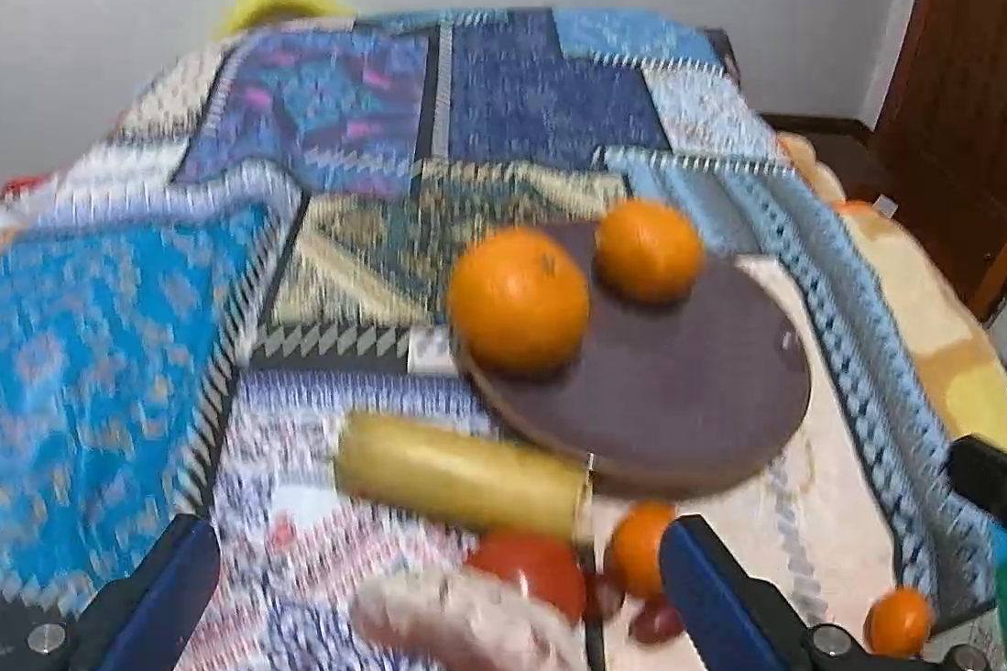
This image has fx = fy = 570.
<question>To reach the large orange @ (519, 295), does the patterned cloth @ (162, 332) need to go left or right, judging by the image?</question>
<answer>Right.</answer>
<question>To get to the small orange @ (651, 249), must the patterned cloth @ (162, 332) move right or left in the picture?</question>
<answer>Right.</answer>
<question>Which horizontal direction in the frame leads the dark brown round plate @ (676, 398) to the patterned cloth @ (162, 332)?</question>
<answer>Left.</answer>
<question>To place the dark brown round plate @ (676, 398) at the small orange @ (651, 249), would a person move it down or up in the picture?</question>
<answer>Up.</answer>
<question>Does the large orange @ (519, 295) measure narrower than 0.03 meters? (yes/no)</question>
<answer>No.</answer>
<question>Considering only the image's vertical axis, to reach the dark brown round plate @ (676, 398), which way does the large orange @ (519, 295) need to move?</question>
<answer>Down.</answer>
